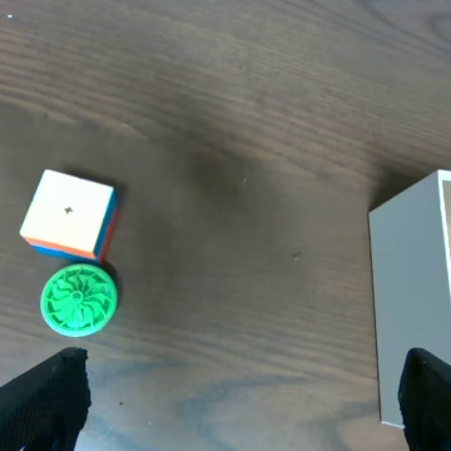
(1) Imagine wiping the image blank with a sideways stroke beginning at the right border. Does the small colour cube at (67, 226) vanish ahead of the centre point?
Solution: No.
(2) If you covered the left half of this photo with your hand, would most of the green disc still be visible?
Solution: No.
